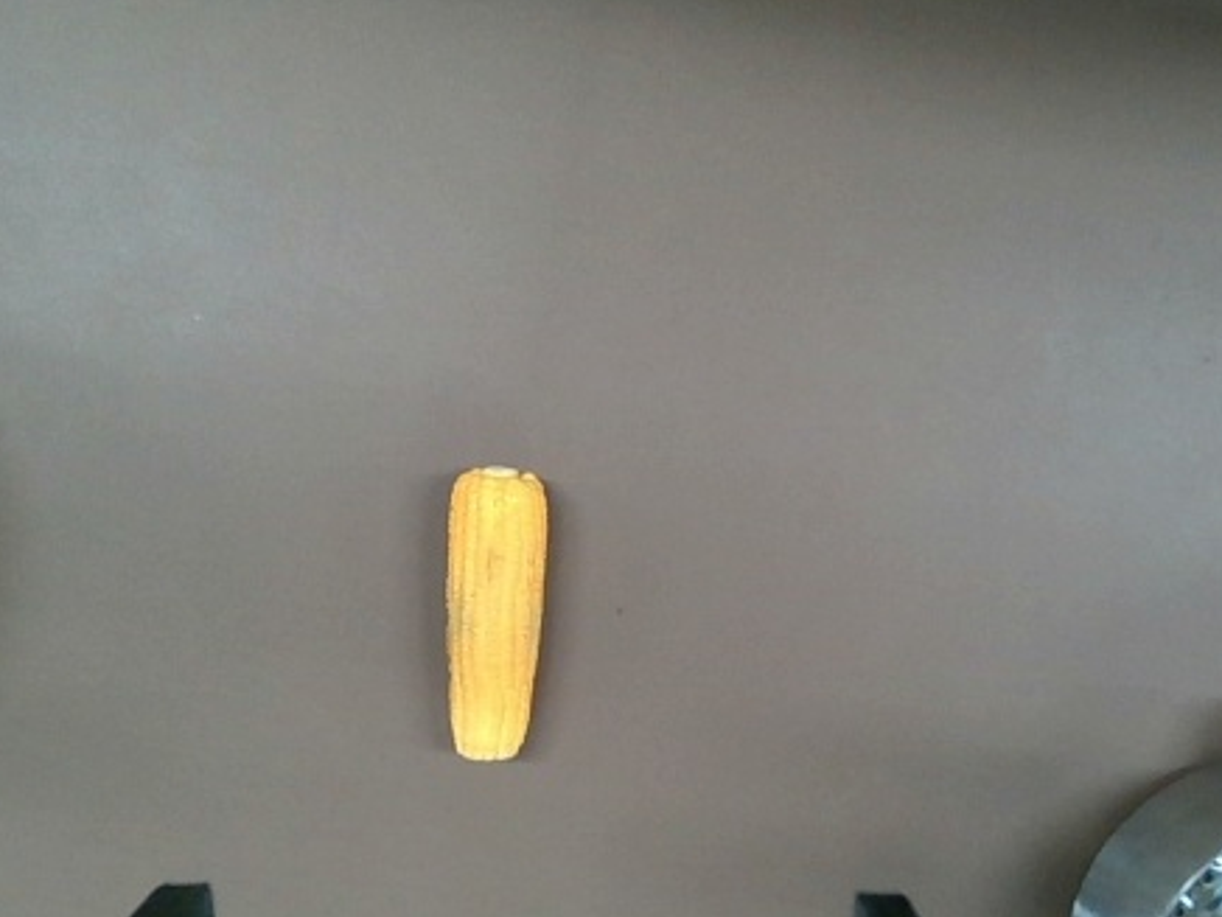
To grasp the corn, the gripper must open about 1.9 inches.
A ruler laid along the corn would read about 6.1 inches.
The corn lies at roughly 21.8 inches from the camera.
